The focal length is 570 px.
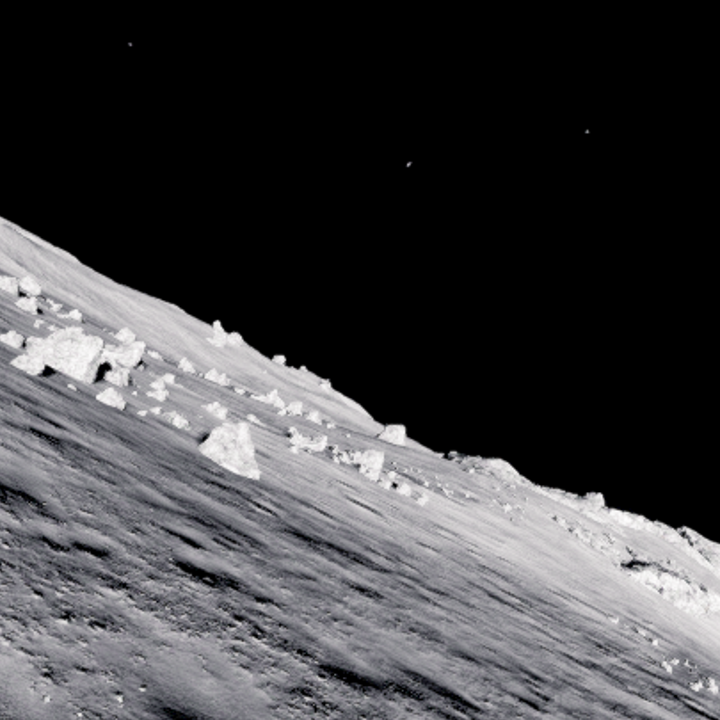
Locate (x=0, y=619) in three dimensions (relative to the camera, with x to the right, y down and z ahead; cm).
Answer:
(-247, 180, 380)

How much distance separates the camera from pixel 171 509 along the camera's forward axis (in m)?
8.63

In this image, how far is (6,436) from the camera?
7875mm

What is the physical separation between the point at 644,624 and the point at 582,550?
55.2 feet

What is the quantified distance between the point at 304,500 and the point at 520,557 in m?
16.9

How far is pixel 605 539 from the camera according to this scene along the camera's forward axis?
53.0 metres

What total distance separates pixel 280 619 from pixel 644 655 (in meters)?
19.1

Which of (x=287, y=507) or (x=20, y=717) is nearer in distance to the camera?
(x=20, y=717)

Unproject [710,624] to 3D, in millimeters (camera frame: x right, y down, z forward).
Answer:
(31171, 23796, 48872)

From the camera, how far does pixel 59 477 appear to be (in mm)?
7362

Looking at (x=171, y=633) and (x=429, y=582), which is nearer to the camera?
(x=171, y=633)

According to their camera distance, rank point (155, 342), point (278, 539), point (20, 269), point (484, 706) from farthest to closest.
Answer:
point (155, 342)
point (20, 269)
point (278, 539)
point (484, 706)

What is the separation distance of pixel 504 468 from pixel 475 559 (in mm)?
45124

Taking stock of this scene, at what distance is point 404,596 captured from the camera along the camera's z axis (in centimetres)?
1108

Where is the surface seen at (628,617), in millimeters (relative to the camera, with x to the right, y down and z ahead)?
(13665, 13249, 27997)

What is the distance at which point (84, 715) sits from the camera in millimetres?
3295

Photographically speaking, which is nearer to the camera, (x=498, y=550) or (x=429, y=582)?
(x=429, y=582)

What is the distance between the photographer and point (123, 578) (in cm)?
541

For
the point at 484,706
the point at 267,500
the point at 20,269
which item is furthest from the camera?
the point at 20,269

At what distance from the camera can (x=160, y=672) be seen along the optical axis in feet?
13.6

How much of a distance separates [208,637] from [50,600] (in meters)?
1.46

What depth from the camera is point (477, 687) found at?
7908 mm

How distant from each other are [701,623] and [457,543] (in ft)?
123
